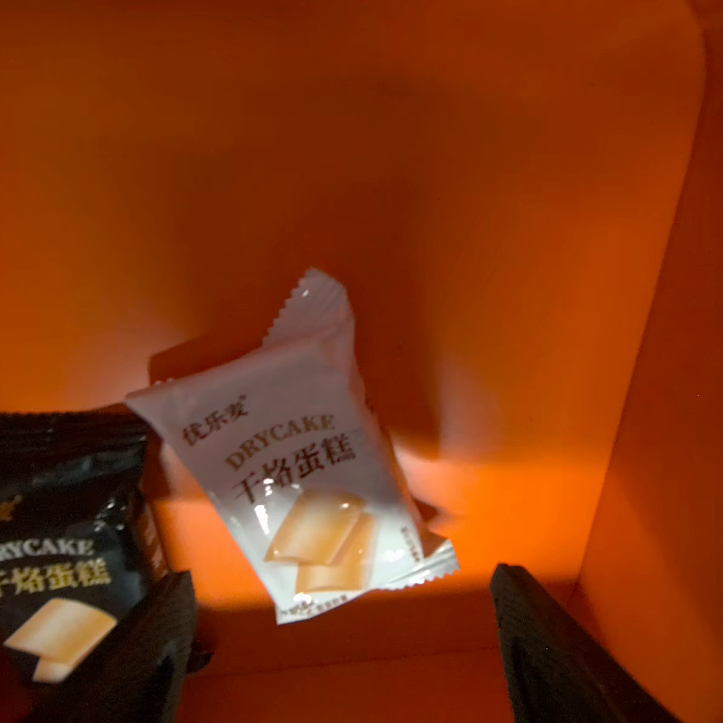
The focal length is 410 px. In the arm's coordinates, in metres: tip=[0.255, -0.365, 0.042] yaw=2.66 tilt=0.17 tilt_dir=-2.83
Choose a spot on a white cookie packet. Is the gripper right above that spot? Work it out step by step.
White cookie packet: at (270, 428)
Going straight down, the gripper lands at: (339, 550)
Offset right in the image ≈ -0.016 m
Offset up in the image ≈ 0.033 m
Image right, in the arm's axes = (cos(yaw), sin(yaw)) = (cos(2.66), sin(2.66)) = (-0.886, 0.463)
Image up, in the arm's axes = (-sin(yaw), cos(yaw)) = (-0.463, -0.886)
Move = offset right · image right + offset up · image up = -0.016 · (-0.886, 0.463) + 0.033 · (-0.463, -0.886) = (-0.001, -0.037) m
Target = tip + move = (0.255, -0.365) + (-0.001, -0.037) = (0.254, -0.402) m
Distance to move = √((-0.001)² + (-0.037)²) = 0.037 m
Lined up (within 0.02 m)? 0.037 ≥ 0.02, so no
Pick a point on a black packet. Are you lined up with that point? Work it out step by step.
Black packet: at (41, 505)
Going straight down, the gripper lands at: (339, 550)
Offset right in the image ≈ -0.071 m
Offset up in the image ≈ 0.016 m
Image right, in the arm's axes = (cos(yaw), sin(yaw)) = (cos(2.66), sin(2.66)) = (-0.886, 0.463)
Image up, in the arm's axes = (-sin(yaw), cos(yaw)) = (-0.463, -0.886)
Move = offset right · image right + offset up · image up = -0.071 · (-0.886, 0.463) + 0.016 · (-0.463, -0.886) = (0.055, -0.047) m
Target = tip + move = (0.255, -0.365) + (0.055, -0.047) = (0.310, -0.412) m
Distance to move = √(0.055² + (-0.047)²) = 0.072 m
Lined up (within 0.02 m)? 0.072 ≥ 0.02, so no
